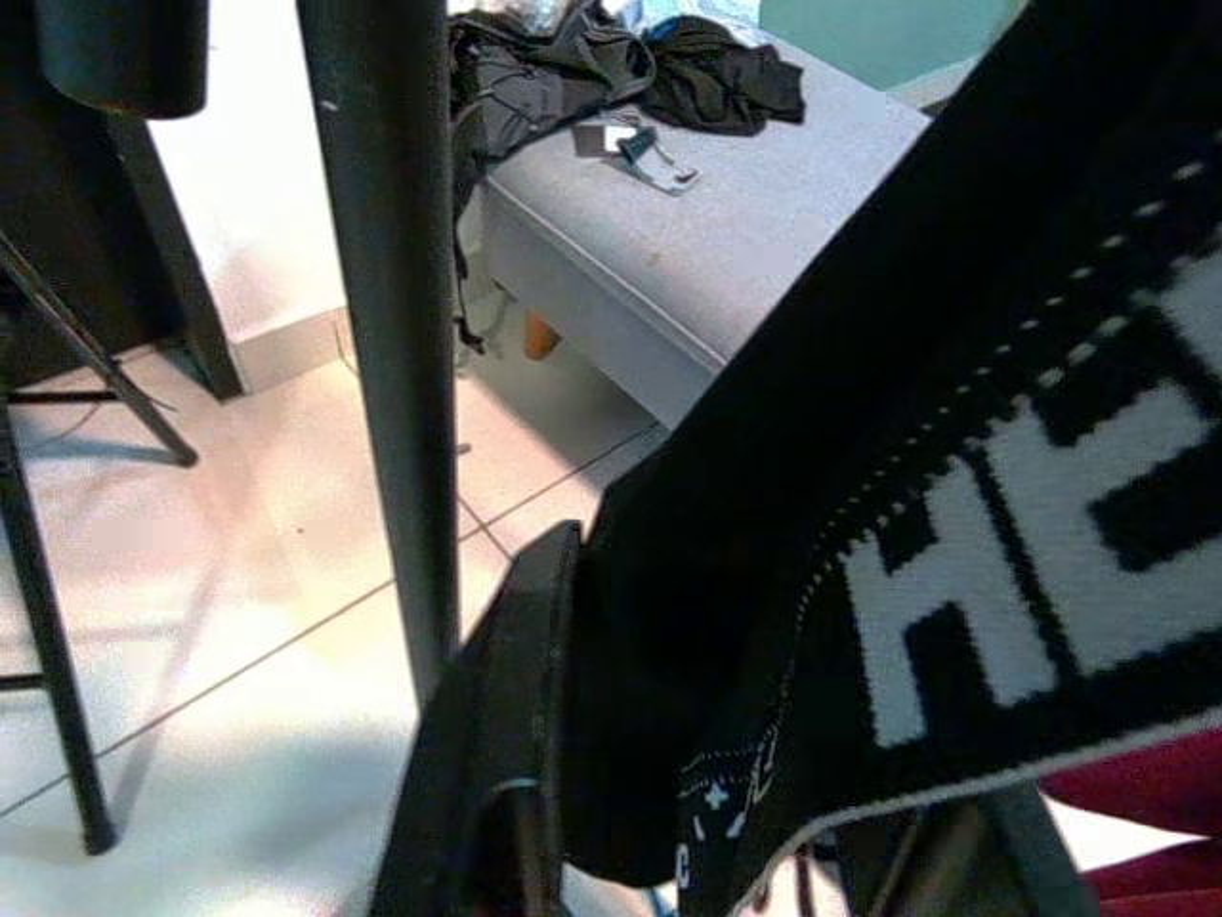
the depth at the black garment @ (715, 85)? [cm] Maybe 78.2 centimetres.
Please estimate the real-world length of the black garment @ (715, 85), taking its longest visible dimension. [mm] I'd guess 158 millimetres.
